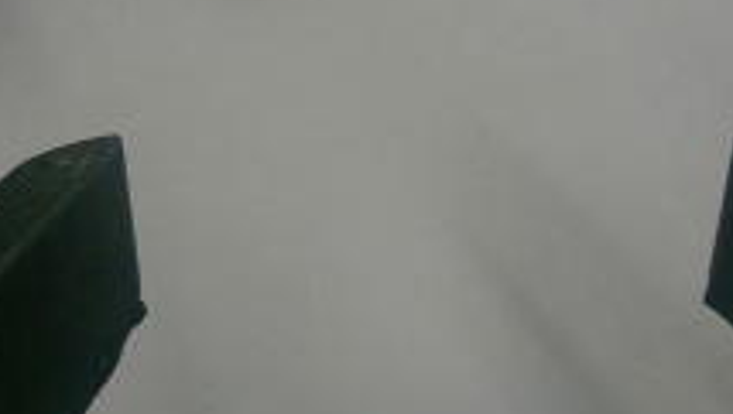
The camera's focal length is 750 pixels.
Okay, how far behind the spot at (604, 59) does the spot at (227, 35) sit, in cm? Just the number.
=> 4.5
Compute the depth of the spot at (433, 83) in camera coordinates. Use cm. Just the number.
=> 21.0
Depth of the spot at (518, 100) from the viewer, in cm? Just the number.
=> 19.9
Is the spot at (135, 18) nearer to the camera than the spot at (255, 323), or the other way round?
=> spot at (255, 323)
How far off is the spot at (138, 230) from whoever took this picture, in cm? Just the number.
=> 22.2
